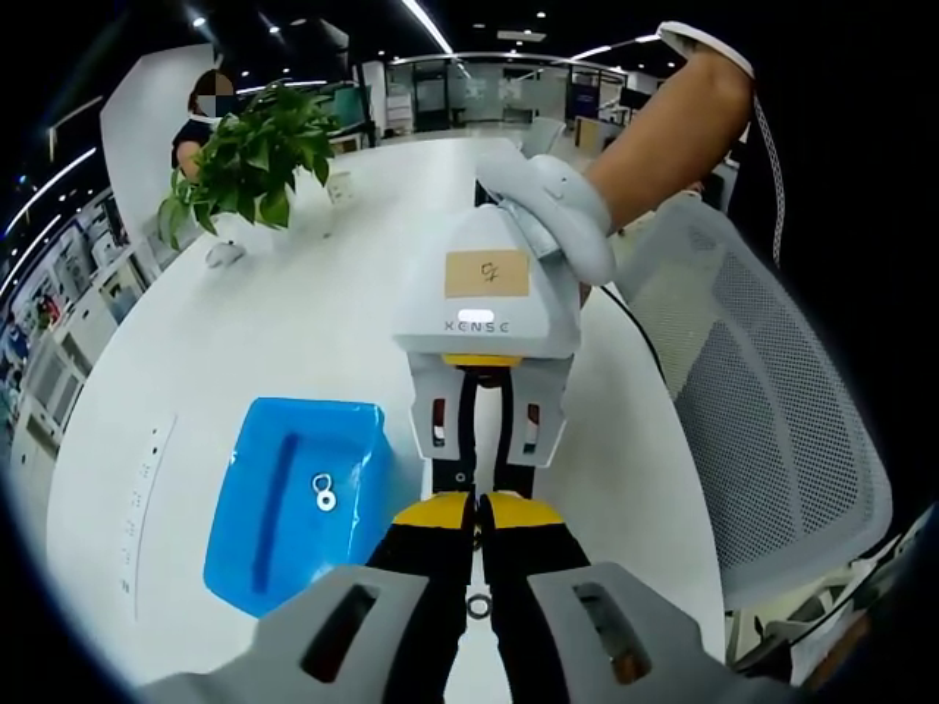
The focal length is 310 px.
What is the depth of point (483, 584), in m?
0.167
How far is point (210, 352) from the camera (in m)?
0.321
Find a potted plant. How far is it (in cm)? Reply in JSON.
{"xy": [250, 162], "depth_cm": 30.5}
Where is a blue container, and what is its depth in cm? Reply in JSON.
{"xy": [272, 541], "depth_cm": 17.3}
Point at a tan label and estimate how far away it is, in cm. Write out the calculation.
Position in the image: (493, 272)
Edges: (446, 273), (527, 273)
Size in pixels = 527 - 446 = 81 px
Real size: about 2.5 cm
Depth = focal length * real size / size in pixels = 310 * 2.5 / 81 = 9.6 cm
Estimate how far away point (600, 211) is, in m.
0.089
